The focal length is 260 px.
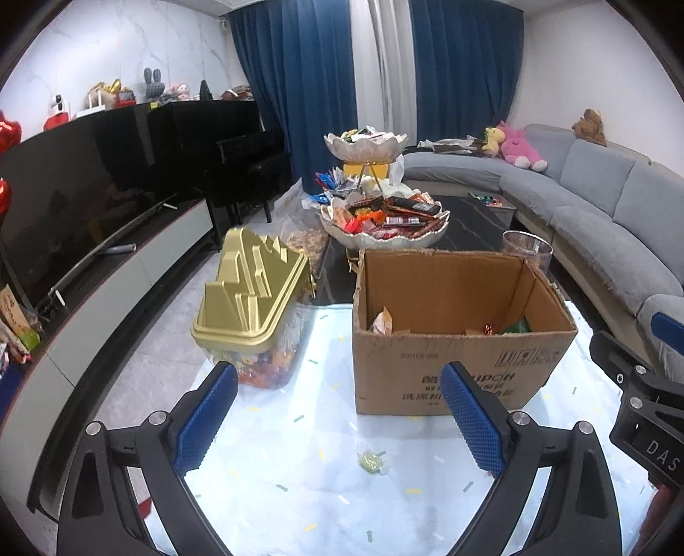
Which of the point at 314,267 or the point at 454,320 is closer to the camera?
the point at 454,320

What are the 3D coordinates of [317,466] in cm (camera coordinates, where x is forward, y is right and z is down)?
(25.0, -2.5, 19.9)

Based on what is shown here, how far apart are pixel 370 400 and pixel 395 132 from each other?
258.6 cm

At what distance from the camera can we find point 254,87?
1.97m

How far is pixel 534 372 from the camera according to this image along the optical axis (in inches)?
8.43

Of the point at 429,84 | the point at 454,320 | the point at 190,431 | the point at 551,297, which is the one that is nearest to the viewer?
the point at 190,431

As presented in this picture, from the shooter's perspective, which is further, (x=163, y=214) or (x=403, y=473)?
(x=163, y=214)

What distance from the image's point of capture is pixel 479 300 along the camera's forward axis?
13.38 inches

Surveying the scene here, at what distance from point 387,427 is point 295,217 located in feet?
1.46

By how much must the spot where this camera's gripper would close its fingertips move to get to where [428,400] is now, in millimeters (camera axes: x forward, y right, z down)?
(131, 98, 86)

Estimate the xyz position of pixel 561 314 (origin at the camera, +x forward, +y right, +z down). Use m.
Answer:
(0.209, 0.241, 0.026)

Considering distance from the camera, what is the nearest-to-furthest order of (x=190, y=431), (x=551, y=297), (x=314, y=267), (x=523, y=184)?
(x=190, y=431)
(x=551, y=297)
(x=314, y=267)
(x=523, y=184)

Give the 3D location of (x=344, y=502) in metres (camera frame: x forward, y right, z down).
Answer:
(0.212, 0.006, 0.224)

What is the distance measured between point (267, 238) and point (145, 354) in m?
1.02

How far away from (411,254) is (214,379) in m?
0.28

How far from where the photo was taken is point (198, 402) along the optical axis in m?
0.08

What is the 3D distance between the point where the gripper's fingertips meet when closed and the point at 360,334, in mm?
84

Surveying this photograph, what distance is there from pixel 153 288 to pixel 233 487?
1197mm

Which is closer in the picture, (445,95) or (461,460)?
(461,460)

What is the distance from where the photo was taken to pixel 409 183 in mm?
1750

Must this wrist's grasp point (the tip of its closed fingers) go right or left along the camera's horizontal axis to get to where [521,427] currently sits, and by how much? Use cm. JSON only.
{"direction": "right", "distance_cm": 5.7}

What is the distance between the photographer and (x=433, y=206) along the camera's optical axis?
52.0cm

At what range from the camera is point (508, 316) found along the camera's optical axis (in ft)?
1.11

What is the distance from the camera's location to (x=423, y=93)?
1.90 metres

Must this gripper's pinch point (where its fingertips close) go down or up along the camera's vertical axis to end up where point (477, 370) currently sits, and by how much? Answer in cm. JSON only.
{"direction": "down", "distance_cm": 4.2}

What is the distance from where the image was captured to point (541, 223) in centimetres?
110.2

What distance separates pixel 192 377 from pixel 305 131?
7.546 ft
